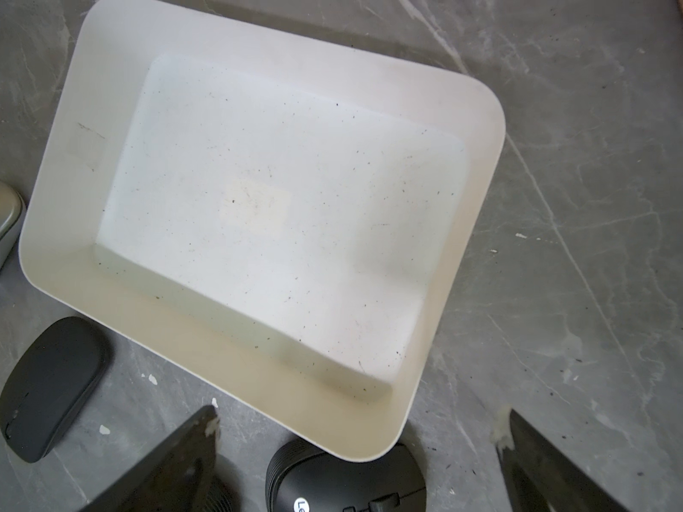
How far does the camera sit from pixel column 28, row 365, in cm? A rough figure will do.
approximately 23 centimeters
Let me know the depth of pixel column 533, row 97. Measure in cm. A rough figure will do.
approximately 17 centimeters
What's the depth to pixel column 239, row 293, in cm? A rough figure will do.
approximately 21 centimeters
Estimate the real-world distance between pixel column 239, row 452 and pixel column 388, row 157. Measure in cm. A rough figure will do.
approximately 22 centimeters
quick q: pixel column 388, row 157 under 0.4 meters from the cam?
yes
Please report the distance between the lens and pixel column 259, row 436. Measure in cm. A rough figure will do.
approximately 20 centimeters
